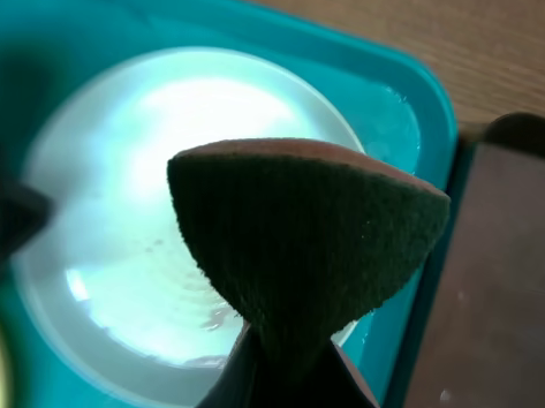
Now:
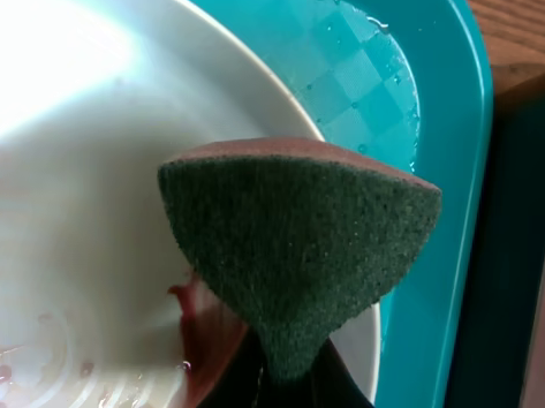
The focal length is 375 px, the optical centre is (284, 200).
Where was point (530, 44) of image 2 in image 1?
[497, 111]
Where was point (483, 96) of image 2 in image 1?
[451, 135]
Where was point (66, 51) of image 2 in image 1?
[250, 102]
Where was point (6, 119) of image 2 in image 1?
[220, 129]
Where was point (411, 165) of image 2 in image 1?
[413, 172]
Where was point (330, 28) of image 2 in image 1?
[373, 98]
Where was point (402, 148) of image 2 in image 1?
[408, 162]
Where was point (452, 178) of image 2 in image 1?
[432, 180]
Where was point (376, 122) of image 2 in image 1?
[394, 147]
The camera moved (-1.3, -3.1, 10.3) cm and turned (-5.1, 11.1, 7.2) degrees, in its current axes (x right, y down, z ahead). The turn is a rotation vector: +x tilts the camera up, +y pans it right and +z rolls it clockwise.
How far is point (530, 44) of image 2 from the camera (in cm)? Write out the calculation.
Match in image 1: (497, 111)
Lens distortion: small
Without the rotation = (497, 111) rotated by (5.1, -11.1, -7.2) degrees = (400, 63)
Disparity in x = 400 - 530 = -130 px
Pixels from centre = 400 - 284 = 116 px
Depth = (focal length * move right - pixels from centre * move ahead) / disparity = (375 * (-1.3) - 116 * 10.3) / (-130) = (-487.5 - 1194.8) / (-130) = -1682.3 / (-130) = 12.9 cm
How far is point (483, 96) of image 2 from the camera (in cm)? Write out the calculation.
Match in image 1: (451, 135)
Lens distortion: small
Without the rotation = (451, 135) rotated by (5.1, -11.1, -7.2) degrees = (362, 90)
Disparity in x = 362 - 483 = -121 px
Pixels from centre = 362 - 284 = 78 px
Depth = (focal length * move right - pixels from centre * move ahead) / disparity = (375 * (-1.3) - 78 * 10.3) / (-121) = (-487.5 - 803.4) / (-121) = -1290.9 / (-121) = 10.7 cm
